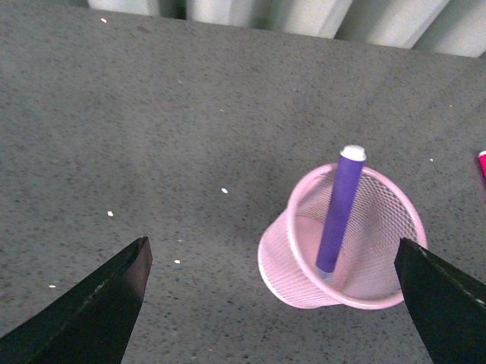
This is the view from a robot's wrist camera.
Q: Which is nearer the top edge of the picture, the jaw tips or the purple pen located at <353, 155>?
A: The purple pen located at <353, 155>.
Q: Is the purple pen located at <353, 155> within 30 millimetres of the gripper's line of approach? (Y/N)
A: N.
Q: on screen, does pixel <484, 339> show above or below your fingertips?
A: Below.
